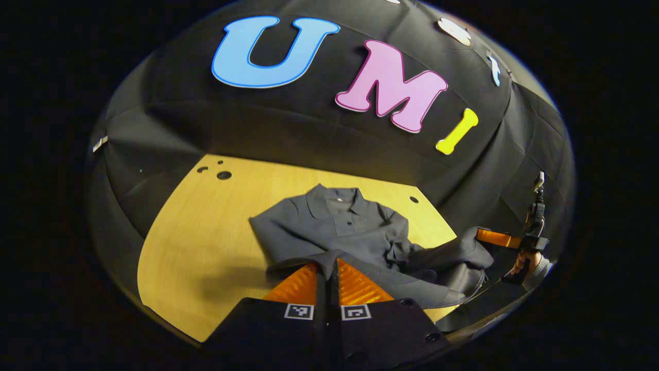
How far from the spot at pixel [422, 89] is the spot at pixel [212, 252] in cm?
75.5

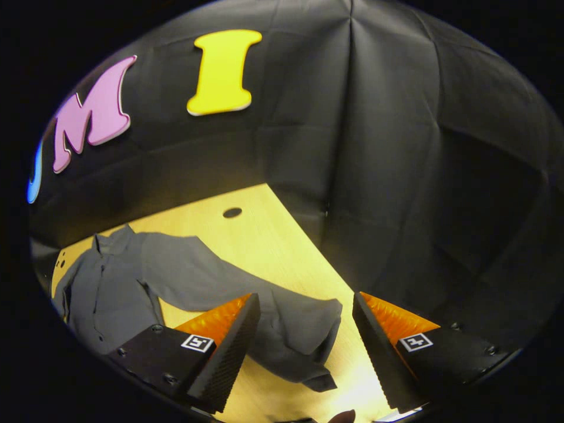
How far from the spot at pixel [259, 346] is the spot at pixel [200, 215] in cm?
43.1

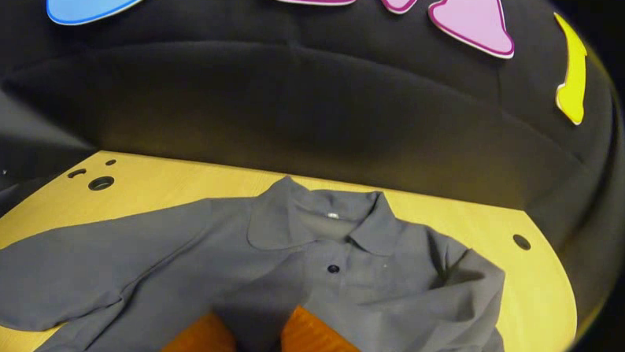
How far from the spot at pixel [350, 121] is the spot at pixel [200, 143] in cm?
26.7

